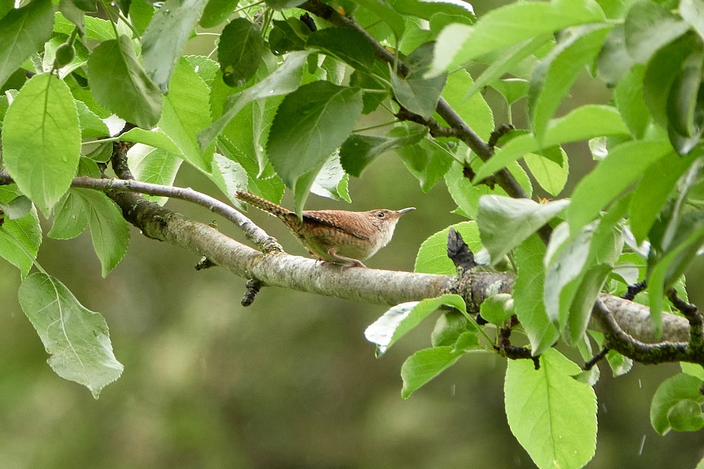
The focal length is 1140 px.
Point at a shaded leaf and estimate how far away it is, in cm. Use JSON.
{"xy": [70, 332], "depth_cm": 83.9}
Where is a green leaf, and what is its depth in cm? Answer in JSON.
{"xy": [559, 136], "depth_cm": 58.1}
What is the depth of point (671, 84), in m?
0.559
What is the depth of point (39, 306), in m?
0.850
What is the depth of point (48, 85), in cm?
70.9
